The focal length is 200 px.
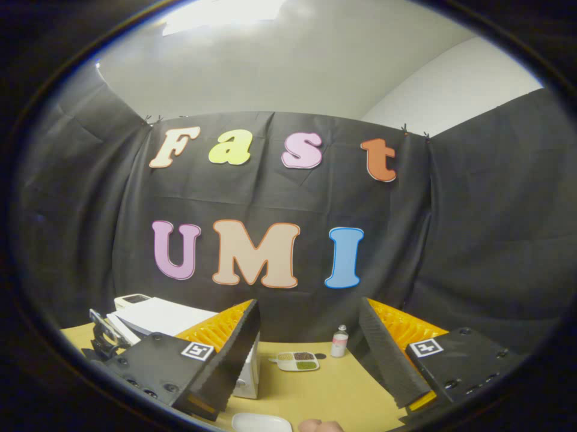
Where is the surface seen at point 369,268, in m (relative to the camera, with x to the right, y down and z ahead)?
(0.370, 0.276, 0.799)

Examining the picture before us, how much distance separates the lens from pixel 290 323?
75.3 cm

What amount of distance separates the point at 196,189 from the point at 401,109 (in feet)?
5.39

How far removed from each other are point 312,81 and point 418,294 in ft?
7.07

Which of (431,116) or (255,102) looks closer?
(431,116)

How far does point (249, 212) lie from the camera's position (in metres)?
0.83

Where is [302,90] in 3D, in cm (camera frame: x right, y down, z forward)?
(10.5, -148.3, 160.8)

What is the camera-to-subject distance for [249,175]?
0.86m

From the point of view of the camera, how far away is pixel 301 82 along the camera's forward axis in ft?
4.88

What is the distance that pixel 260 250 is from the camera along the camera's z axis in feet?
2.62

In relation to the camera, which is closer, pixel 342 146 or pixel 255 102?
pixel 342 146

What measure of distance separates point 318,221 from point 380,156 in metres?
0.51

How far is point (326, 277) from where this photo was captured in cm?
79.3

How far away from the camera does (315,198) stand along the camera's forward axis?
2.743 ft

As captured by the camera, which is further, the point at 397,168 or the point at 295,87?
the point at 295,87

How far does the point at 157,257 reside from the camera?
766 mm

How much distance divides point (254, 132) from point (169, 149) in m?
0.50
